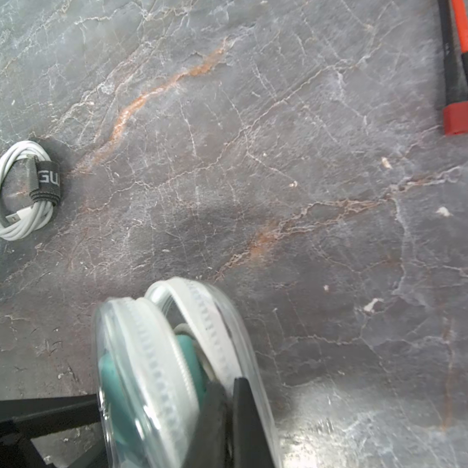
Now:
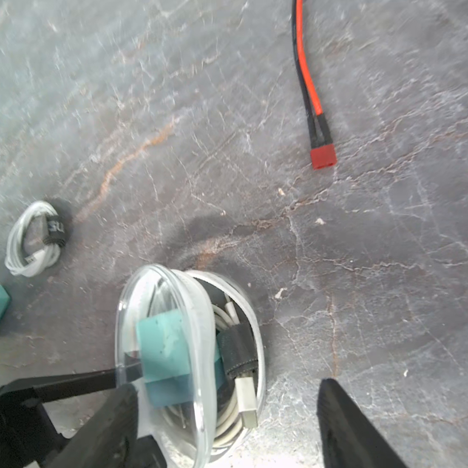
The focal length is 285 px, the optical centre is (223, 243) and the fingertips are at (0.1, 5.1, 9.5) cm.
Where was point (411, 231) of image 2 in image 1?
out of view
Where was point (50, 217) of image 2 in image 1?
[41, 164]
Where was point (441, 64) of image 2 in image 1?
out of view
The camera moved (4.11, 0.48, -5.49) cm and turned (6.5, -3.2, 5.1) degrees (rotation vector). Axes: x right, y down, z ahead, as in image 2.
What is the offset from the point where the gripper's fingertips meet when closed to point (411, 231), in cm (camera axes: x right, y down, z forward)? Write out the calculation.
In image 1: out of view, so can't triangulate
Estimated depth ~ 15.2 cm
Right of the camera = (x - centre x) * depth / focal length = (411 - 223) * 15.2 / 285 = 10.0 cm
Down from the camera = (y - centre y) * depth / focal length = (231 - 243) * 15.2 / 285 = -0.6 cm
Offset = (right, down, depth) - fingertips = (10.0, -0.6, 15.2) - (0.1, 5.1, 9.5) = (9.9, -5.7, 5.7) cm
Between the fingers? no
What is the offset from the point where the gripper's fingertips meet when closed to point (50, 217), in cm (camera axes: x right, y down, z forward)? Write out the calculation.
In image 1: (41, 164)
Lens distortion: small
With the camera's turn undone = (41, 164) rotated by (-6.5, 3.2, -5.1) degrees = (62, 215)
Disparity in x = 62 - 50 = 12 px
Pixels from centre = 62 - 223 = -161 px
Depth = (focal length * move right - pixels from centre * move ahead) / disparity = (285 * 4.11 - (-161) * (-5.49)) / 12 = (1171.35 - 883.89) / 12 = 287.46 / 12 = 24.0 cm
Right of the camera ~ -14.5 cm
Down from the camera ~ -2.0 cm
Offset = (right, down, depth) - fingertips = (-14.5, -2.0, 24.0) - (0.1, 5.1, 9.5) = (-14.6, -7.1, 14.5) cm
Between the fingers? no
